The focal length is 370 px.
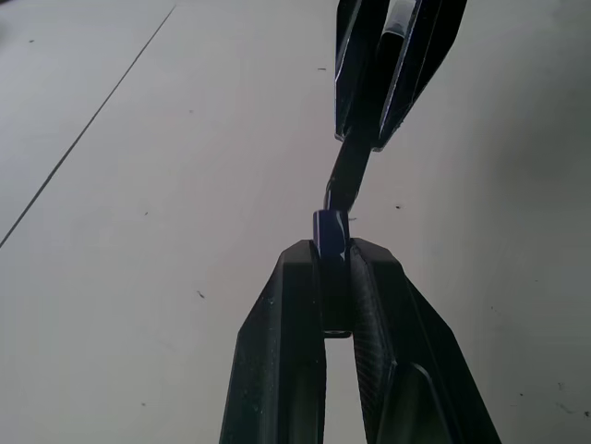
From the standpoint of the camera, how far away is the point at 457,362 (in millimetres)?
62

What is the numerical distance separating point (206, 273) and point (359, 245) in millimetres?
85

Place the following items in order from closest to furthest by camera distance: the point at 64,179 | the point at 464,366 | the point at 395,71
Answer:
the point at 464,366 → the point at 395,71 → the point at 64,179

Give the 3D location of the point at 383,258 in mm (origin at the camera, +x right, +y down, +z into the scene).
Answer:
(19, 8, 80)

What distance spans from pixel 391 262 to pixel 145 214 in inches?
5.37

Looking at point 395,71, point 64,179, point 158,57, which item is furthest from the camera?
point 158,57

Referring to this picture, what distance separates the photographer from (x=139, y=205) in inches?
7.09

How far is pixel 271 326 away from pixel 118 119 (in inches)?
7.98

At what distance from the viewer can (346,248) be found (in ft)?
0.306

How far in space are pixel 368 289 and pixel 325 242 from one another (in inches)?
0.91

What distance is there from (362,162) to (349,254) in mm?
30

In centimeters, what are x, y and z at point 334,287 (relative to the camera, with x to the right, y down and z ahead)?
(1.0, 1.6, 9.0)

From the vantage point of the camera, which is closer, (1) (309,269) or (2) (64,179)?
(1) (309,269)

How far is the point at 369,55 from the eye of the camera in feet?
0.346

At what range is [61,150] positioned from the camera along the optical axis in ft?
0.684

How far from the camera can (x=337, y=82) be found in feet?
0.351

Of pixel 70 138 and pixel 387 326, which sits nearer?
pixel 387 326

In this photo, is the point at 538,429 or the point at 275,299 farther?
the point at 538,429

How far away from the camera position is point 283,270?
0.077 metres

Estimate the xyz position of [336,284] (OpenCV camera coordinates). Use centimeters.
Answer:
(1.0, 1.5, 9.0)

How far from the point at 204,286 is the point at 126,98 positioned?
152mm

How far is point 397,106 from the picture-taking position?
0.339ft

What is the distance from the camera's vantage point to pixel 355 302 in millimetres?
84
